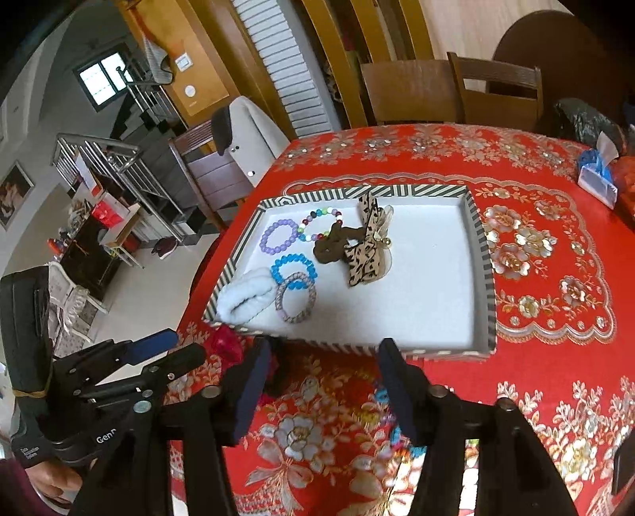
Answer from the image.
Do you know how wide the white fluffy scrunchie seen at (250, 293) is? Answer: ~5.2 cm
What is the distance between the camera and the striped tray seen at (433, 301)? Answer: ~24.3 cm
